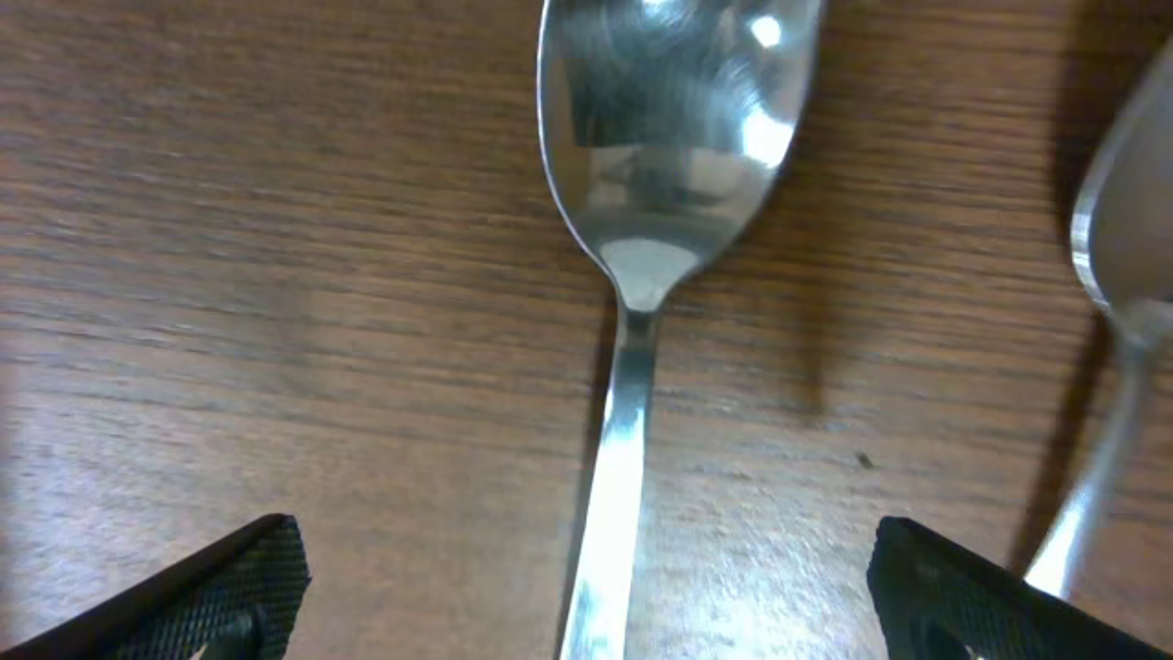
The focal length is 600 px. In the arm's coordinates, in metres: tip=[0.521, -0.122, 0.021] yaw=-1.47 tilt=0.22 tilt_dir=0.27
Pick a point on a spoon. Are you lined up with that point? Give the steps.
Spoon: at (625, 140)
Going straight down, the gripper lands at: (585, 475)
Error right in the image ~ 0.006 m
Error up in the image ~ 0.063 m
Image right, in the arm's axes = (cos(yaw), sin(yaw)) = (cos(-1.47), sin(-1.47)) = (0.101, -0.995)
Image up, in the arm's axes = (-sin(yaw), cos(yaw)) = (0.995, 0.101)
Move = error right * image right + error up * image up = 0.006 * (0.101, -0.995) + 0.063 * (0.995, 0.101) = (0.063, 0.000) m
Target = tip + move = (0.521, -0.122) + (0.063, 0.000) = (0.584, -0.122) m
Length of the move = sqrt(0.063**2 + 0.000**2) = 0.063 m
Lined up (within 0.02 m)? 0.063 >= 0.02, so no
